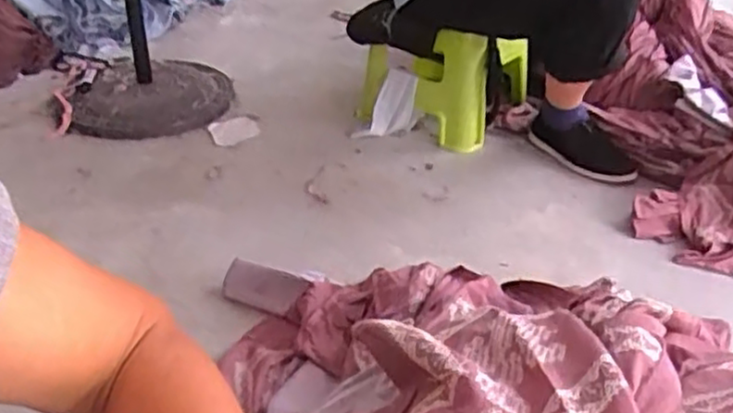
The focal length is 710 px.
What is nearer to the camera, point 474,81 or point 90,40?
point 474,81

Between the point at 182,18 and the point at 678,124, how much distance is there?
137.7cm

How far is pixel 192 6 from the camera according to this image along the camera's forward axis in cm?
208.8

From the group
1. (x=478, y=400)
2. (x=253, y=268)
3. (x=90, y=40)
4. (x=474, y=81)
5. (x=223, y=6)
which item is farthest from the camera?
(x=223, y=6)

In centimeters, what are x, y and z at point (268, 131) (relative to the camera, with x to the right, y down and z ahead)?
(-21.2, -16.2, 155.0)

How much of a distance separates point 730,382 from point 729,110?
1069mm

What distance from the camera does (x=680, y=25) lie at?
5.086ft

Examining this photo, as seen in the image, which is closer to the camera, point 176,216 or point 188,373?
point 188,373

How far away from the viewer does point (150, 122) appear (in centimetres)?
155.5

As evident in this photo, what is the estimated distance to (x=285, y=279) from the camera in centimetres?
107.2

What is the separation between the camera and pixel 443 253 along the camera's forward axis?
3.980ft

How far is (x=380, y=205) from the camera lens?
1.314m

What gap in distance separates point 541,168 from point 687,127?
0.286 metres

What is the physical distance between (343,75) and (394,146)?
1.332 ft

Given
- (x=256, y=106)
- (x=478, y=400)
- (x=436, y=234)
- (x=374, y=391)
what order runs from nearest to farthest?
1. (x=478, y=400)
2. (x=374, y=391)
3. (x=436, y=234)
4. (x=256, y=106)

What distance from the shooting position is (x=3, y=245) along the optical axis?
0.275 m

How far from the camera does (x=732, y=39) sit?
167.6 cm

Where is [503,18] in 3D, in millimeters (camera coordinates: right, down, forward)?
(258, -354, 1348)

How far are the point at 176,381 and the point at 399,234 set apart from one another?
3.064ft

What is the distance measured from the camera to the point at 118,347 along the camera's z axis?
33.1 centimetres

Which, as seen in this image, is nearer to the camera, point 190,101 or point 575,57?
point 575,57

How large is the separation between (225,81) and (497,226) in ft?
2.632

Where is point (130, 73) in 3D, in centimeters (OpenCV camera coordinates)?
(-55.3, -31.2, 167.5)
